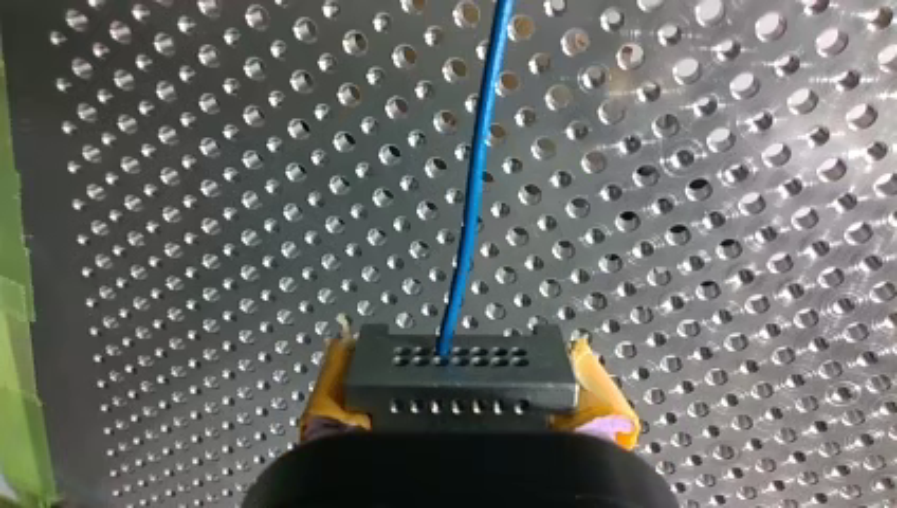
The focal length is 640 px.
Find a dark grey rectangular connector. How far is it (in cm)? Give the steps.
Position in the image: (496, 386)
Edge pixels: (348, 377), (574, 379)
Size in the image = sqrt((574 - 348)**2 + (379 - 377)**2) = 226 px
Actual size ~ 4.1 cm
Depth = focal length * actual size / size in the image = 640 * 4.1 / 226 = 11.6 cm
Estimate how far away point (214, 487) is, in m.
0.406
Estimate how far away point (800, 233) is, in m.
0.242
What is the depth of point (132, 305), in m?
0.341
